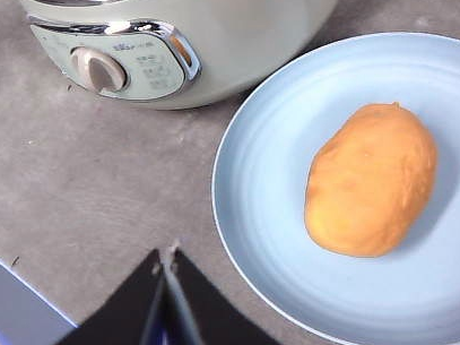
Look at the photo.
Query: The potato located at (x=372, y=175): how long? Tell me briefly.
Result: Around 87 millimeters, longest side.
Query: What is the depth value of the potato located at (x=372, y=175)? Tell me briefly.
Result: The camera is 264 millimeters from the potato located at (x=372, y=175).
